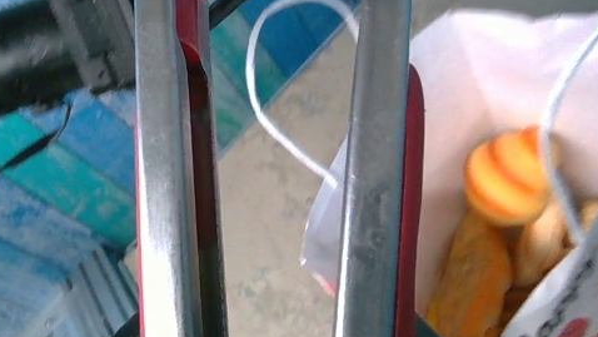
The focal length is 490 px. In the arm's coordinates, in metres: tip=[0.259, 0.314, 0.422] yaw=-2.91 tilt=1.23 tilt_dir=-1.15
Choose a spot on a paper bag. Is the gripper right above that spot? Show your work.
Paper bag: pixel (489, 67)
Where the gripper would land: (274, 313)
Error right in the picture ≈ 0.072 m
Error up in the picture ≈ 0.233 m
Picture right, in the arm's axes = (cos(yaw), sin(yaw)) = (cos(-2.91), sin(-2.91)) = (-0.973, -0.230)
Picture up, in the arm's axes = (-sin(yaw), cos(yaw)) = (0.230, -0.973)
Move = error right · picture right + error up · picture up = 0.072 · (-0.973, -0.230) + 0.233 · (0.230, -0.973) = (-0.016, -0.243) m
Target = tip + move = (0.259, 0.314) + (-0.016, -0.243) = (0.243, 0.071) m
Distance to move = √((-0.016)² + (-0.243)²) = 0.244 m
Lined up (within 0.02 m)? 0.244 ≥ 0.02, so no
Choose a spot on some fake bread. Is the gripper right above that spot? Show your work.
Fake bread: pixel (464, 308)
Where the gripper would land: (274, 313)
Error right in the picture ≈ 0.001 m
Error up in the picture ≈ 0.116 m
Picture right, in the arm's axes = (cos(yaw), sin(yaw)) = (cos(-2.91), sin(-2.91)) = (-0.973, -0.230)
Picture up, in the arm's axes = (-sin(yaw), cos(yaw)) = (0.230, -0.973)
Move = error right · picture right + error up · picture up = 0.001 · (-0.973, -0.230) + 0.116 · (0.230, -0.973) = (0.026, -0.113) m
Target = tip + move = (0.259, 0.314) + (0.026, -0.113) = (0.285, 0.201) m
Distance to move = √(0.026² + (-0.113)²) = 0.116 m
Lined up (within 0.02 m)? 0.116 ≥ 0.02, so no
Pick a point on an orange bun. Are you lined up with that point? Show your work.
Orange bun: pixel (507, 187)
Where the gripper would land: (274, 313)
Error right in the picture ≈ 0.058 m
Error up in the picture ≈ 0.175 m
Picture right, in the arm's axes = (cos(yaw), sin(yaw)) = (cos(-2.91), sin(-2.91)) = (-0.973, -0.230)
Picture up, in the arm's axes = (-sin(yaw), cos(yaw)) = (0.230, -0.973)
Move = error right · picture right + error up · picture up = 0.058 · (-0.973, -0.230) + 0.175 · (0.230, -0.973) = (-0.016, -0.184) m
Target = tip + move = (0.259, 0.314) + (-0.016, -0.184) = (0.243, 0.130) m
Distance to move = √((-0.016)² + (-0.184)²) = 0.185 m
Lined up (within 0.02 m)? 0.185 ≥ 0.02, so no
